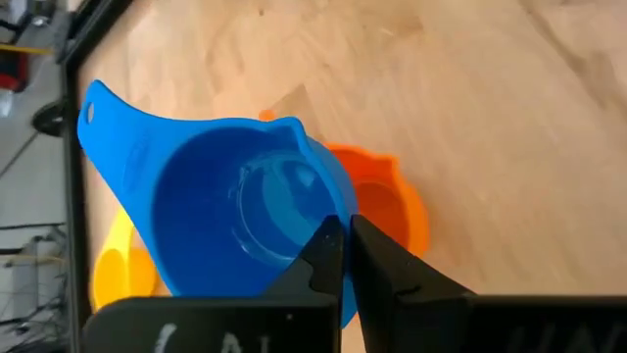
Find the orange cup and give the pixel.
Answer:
(392, 201)

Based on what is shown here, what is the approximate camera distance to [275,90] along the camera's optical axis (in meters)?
0.263

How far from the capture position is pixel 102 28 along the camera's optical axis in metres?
0.446

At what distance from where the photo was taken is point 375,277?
71 millimetres

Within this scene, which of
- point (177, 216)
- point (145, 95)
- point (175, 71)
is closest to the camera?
point (177, 216)

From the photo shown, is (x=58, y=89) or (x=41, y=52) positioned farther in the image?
(x=41, y=52)

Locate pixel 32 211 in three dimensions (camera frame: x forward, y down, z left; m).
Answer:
(2.725, 0.277, 2.458)

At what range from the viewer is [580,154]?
15.0 centimetres

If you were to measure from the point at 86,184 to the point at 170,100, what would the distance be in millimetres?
195

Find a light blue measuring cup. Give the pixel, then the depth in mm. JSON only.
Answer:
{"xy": [235, 210], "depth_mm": 144}

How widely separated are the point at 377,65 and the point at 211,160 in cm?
13.8

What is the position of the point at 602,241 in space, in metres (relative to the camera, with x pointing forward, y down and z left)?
(0.142, 0.028, -0.129)

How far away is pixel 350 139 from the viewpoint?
0.718ft

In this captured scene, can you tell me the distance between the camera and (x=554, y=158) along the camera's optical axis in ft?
0.508

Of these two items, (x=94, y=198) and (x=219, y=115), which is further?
(x=94, y=198)

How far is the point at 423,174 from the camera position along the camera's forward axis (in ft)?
0.619

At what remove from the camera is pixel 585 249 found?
0.472ft

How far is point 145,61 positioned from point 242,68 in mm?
176

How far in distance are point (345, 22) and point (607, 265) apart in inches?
8.33
